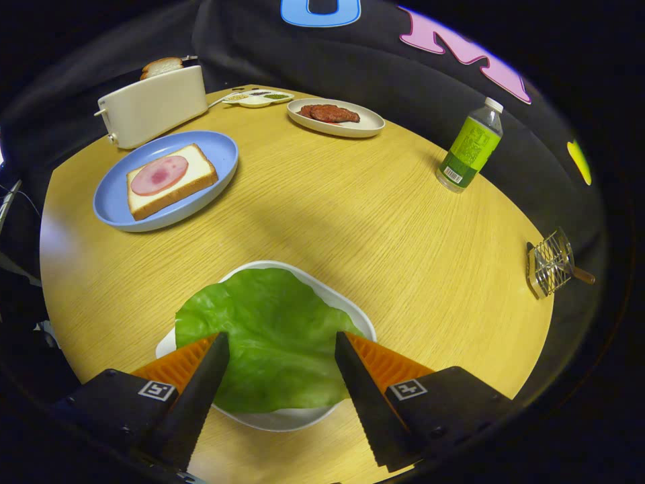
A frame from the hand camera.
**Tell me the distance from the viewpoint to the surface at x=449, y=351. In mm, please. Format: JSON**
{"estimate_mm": 165}

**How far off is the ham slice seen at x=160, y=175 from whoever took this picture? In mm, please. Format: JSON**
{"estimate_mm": 196}

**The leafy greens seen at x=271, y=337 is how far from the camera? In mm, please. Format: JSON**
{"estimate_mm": 136}

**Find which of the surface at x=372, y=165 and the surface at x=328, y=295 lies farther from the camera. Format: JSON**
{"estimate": "surface at x=372, y=165"}

